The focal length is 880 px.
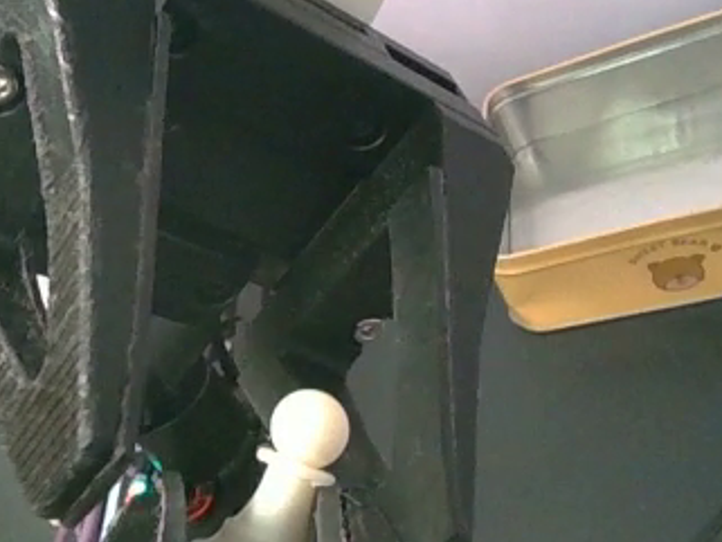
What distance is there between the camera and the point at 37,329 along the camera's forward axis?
4.59 inches

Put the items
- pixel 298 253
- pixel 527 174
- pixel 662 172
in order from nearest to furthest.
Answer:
pixel 298 253, pixel 662 172, pixel 527 174

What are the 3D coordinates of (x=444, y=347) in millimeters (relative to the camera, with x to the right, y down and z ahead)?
(11, 11, 127)

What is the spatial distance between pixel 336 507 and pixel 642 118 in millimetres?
570

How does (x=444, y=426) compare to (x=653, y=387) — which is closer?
(x=444, y=426)

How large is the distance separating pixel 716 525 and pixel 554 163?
30.1 centimetres

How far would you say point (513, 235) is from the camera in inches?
23.32

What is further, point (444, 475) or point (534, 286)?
point (534, 286)

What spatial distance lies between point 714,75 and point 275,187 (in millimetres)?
498

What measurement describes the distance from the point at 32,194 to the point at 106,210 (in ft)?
0.121

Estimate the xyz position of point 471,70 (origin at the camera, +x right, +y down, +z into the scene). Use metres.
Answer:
(0.088, -0.164, 0.733)

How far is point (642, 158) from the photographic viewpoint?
595mm

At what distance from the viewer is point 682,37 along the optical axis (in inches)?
22.74

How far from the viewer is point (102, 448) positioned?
0.093m

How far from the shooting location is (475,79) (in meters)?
0.738

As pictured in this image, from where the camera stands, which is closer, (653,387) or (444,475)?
(444,475)

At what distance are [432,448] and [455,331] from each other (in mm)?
17

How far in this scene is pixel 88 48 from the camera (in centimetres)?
10.7

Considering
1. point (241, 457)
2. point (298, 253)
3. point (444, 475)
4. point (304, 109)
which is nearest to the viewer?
point (444, 475)

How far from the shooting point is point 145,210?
10.3 cm

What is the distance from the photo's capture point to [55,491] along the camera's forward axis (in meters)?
0.095

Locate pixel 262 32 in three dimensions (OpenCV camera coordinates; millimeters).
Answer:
(-16, -38, 138)

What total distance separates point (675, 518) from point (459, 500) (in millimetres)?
311
